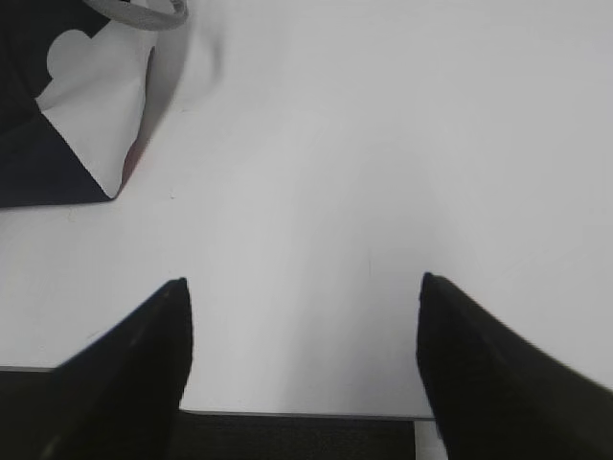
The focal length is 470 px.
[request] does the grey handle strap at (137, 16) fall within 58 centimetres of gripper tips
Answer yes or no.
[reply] Yes
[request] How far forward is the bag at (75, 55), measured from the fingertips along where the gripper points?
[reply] 26.8 centimetres
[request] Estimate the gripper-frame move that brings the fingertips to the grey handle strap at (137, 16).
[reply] Left 11.6 centimetres, then up 6.0 centimetres, then forward 27.6 centimetres
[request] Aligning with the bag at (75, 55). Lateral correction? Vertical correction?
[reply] Left 16.2 centimetres, then up 3.5 centimetres
